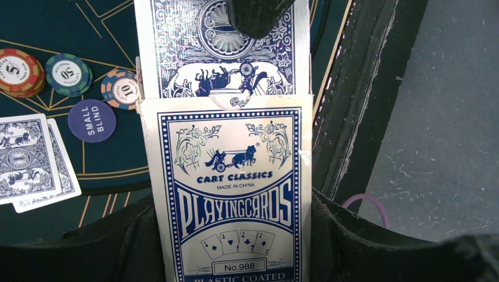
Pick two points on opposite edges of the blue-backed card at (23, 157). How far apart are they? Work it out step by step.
Real size ≈ 8.6 cm
Edge pixels: (16, 116), (31, 197)
Size in the image = sqrt((31 - 16)^2 + (197 - 116)^2) = 82 px
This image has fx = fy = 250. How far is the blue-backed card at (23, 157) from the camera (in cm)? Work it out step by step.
Depth = focal length * real size / size in the image = 250 * 8.6 / 82 = 26.2 cm
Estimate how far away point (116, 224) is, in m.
0.081
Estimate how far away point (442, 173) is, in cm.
40.3
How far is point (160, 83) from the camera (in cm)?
9.0
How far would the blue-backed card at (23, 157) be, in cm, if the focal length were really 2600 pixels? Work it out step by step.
Depth = focal length * real size / size in the image = 2600 * 8.6 / 82 = 272.7 cm
